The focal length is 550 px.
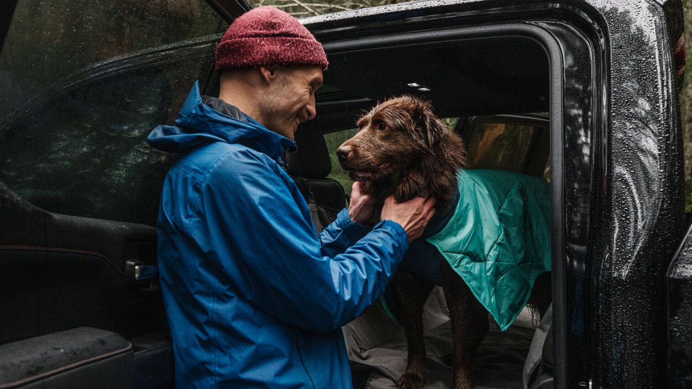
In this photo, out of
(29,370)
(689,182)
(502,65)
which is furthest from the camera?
(689,182)

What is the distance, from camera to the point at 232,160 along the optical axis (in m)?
1.53

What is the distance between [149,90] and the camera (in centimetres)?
173

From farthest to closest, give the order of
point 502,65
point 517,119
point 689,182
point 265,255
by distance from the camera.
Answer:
point 689,182, point 517,119, point 502,65, point 265,255

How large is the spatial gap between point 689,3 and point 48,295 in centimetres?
1314

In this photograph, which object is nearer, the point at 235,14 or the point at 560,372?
the point at 560,372

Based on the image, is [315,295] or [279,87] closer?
[315,295]

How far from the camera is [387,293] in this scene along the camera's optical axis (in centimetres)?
313

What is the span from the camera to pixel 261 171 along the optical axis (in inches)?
61.1

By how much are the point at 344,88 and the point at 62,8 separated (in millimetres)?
2094

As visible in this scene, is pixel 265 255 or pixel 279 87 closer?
pixel 265 255

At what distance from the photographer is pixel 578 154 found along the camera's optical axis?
1.59 meters

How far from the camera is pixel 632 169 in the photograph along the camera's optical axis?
1.43 meters

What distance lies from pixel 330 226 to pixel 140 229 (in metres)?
0.92

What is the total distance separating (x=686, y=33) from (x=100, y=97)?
12.7 m

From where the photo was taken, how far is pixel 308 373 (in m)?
1.58

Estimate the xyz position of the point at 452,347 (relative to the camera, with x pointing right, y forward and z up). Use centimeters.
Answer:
(68, 349, -98)

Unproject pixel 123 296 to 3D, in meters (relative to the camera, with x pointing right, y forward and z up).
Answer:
(-0.63, 1.54, -0.29)

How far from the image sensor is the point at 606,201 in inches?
57.2

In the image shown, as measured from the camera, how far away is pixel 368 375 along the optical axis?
9.64 feet

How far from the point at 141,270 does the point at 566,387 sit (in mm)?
1257

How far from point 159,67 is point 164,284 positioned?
679mm

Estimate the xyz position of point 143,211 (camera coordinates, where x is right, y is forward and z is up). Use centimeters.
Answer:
(-65, 177, -5)
